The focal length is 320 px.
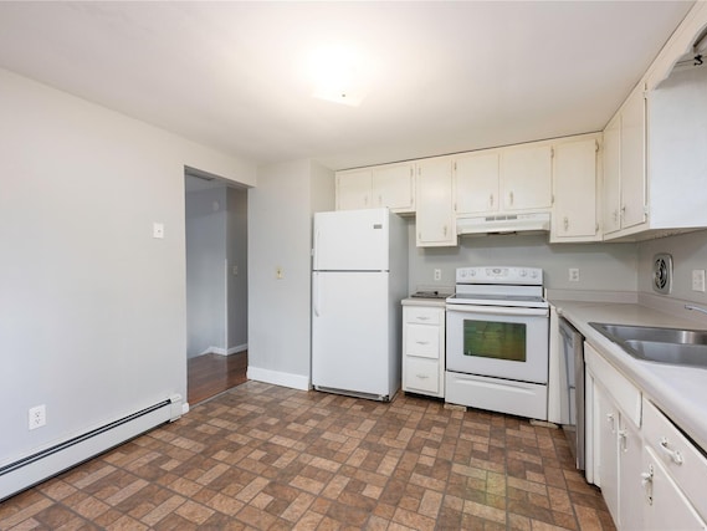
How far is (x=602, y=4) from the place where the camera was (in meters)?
1.26

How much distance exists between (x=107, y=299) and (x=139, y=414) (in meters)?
0.85

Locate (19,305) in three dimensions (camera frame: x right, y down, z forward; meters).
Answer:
(-1.80, 0.21, 1.75)

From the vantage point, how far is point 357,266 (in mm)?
2922

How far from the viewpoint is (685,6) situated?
126 cm

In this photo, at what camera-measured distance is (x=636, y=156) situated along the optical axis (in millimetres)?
1780

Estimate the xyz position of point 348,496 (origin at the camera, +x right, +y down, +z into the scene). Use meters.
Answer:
(-0.02, 1.21, 1.68)

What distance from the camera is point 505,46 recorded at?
4.99ft

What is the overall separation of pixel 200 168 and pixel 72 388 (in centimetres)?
181

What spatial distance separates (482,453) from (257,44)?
8.66ft

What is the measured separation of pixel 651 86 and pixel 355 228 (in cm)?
207

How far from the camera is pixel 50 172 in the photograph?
1871 millimetres

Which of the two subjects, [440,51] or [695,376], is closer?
[695,376]

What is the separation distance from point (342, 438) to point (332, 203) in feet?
7.42

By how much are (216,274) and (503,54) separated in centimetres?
411

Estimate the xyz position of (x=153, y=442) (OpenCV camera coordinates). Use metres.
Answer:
(-1.38, 1.21, 2.22)

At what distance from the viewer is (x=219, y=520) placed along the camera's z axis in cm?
153

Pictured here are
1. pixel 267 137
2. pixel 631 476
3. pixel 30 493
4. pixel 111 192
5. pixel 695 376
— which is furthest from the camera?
pixel 267 137

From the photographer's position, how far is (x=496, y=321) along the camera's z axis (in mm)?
2551

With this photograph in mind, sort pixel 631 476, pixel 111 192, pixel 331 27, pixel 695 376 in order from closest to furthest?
pixel 695 376 → pixel 631 476 → pixel 331 27 → pixel 111 192

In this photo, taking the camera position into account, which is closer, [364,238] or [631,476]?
[631,476]

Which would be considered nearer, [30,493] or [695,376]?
[695,376]

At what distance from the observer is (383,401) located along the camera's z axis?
285 centimetres
